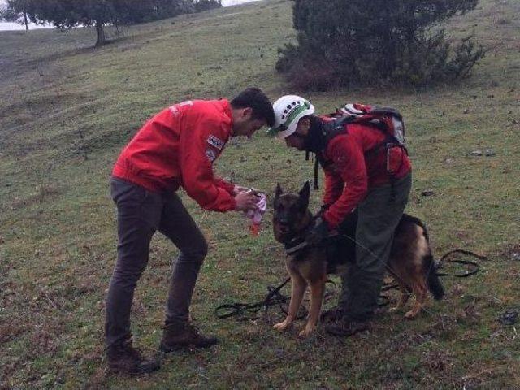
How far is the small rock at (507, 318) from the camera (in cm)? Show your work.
Edges: (498, 317), (519, 317)
Actual span ≈ 17.5 cm
Apparent span = 519 - 498 = 21 px
Focal length ≈ 620 px
Distance from the camera = focal length × actual span / apparent span = 620 × 17.5 / 21 = 516.7 cm
